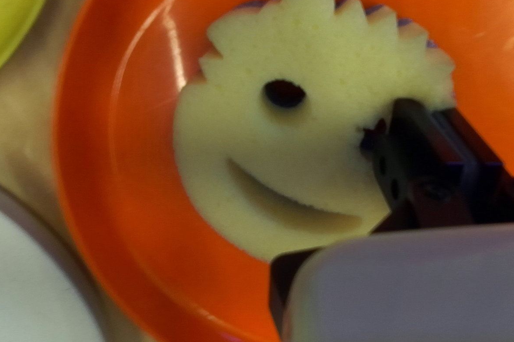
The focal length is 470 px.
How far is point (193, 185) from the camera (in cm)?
17.9
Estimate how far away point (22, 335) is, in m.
0.277
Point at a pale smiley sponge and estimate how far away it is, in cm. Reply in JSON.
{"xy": [309, 66], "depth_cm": 15.2}
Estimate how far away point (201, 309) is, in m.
0.244
